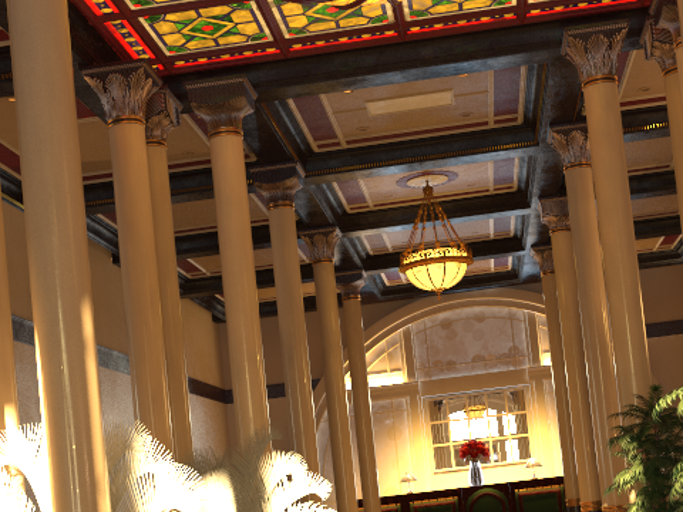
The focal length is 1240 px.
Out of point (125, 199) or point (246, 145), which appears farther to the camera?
point (246, 145)

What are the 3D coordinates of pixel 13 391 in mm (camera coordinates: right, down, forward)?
(-2155, 907, 8253)

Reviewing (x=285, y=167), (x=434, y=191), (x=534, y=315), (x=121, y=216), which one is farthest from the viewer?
(x=534, y=315)

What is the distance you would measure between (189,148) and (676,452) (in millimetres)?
8087

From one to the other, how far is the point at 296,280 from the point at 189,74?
3669 millimetres

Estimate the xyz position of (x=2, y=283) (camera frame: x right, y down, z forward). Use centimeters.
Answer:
(-224, 20, 837)

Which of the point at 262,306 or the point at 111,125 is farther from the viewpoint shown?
the point at 262,306

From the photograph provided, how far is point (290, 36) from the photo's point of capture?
43.1 ft

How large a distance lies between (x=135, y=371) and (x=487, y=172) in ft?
29.1

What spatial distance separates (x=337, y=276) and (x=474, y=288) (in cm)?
495

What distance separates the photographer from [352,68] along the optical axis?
13.7m

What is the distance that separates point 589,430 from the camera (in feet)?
64.2

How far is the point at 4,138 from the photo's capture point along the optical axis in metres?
15.5

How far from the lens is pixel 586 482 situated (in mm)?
19405

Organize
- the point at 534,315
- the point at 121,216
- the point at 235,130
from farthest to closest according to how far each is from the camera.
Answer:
the point at 534,315 > the point at 235,130 > the point at 121,216

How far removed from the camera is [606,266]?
12.6 m

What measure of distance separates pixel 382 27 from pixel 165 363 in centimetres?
407

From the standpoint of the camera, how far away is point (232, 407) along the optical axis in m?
29.3

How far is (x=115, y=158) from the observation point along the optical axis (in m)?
12.5

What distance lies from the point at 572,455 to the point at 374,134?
9498 mm

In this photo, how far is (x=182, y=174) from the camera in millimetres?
17595

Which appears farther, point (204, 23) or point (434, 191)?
point (434, 191)

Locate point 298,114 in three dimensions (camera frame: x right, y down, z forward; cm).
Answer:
(-54, -172, 1568)
